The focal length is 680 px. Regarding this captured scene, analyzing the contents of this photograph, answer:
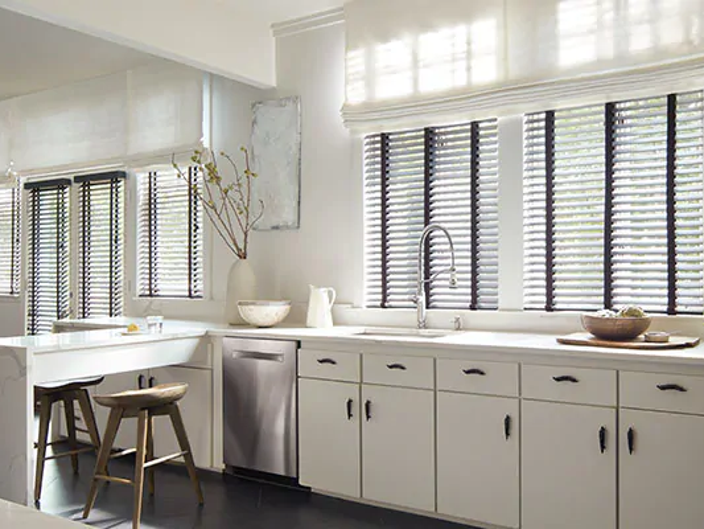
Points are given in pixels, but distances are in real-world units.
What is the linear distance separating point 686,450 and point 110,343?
2.76 metres

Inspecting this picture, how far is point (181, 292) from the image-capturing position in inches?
211

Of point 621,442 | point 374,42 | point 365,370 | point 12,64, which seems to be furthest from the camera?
point 12,64

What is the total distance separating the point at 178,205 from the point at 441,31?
2.50m

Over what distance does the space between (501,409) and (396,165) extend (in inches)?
68.1

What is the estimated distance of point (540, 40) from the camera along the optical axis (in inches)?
144

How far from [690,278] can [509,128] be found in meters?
1.23

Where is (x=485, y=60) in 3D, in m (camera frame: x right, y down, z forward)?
(0.75, -1.15, 3.84)

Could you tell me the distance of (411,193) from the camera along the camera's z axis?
13.8 ft

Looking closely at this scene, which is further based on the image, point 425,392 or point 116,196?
point 116,196

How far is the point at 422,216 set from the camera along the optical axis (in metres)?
4.16

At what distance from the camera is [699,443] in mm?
2745

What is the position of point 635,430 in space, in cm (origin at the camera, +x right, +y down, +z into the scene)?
(119, 70, 287)

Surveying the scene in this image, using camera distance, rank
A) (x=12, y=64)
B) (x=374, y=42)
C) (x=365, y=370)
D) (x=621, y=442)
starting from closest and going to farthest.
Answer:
(x=621, y=442)
(x=365, y=370)
(x=374, y=42)
(x=12, y=64)

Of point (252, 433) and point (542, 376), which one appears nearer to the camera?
point (542, 376)

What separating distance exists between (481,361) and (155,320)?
1.98 m

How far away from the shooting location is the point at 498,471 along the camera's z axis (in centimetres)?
319

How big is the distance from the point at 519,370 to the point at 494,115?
148cm

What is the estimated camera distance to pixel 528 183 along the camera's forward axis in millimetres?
3794

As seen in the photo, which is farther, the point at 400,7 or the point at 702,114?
the point at 400,7

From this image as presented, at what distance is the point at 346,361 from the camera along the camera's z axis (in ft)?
12.0

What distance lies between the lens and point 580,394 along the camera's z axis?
9.83ft

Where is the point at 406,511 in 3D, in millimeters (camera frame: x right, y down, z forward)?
(279, 1271, 3525)
